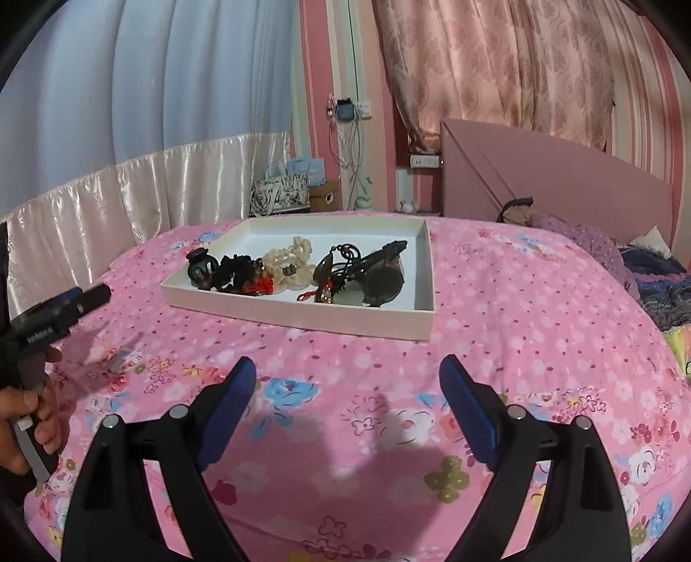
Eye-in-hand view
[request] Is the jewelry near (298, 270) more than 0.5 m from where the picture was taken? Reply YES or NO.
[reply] NO
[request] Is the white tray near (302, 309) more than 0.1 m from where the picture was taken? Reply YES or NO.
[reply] YES
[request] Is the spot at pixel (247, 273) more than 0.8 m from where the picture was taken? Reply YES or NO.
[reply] NO
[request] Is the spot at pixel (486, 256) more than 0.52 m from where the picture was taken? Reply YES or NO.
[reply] NO
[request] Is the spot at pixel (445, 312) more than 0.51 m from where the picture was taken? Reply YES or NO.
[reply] NO
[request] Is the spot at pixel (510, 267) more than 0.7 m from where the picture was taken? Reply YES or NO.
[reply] NO
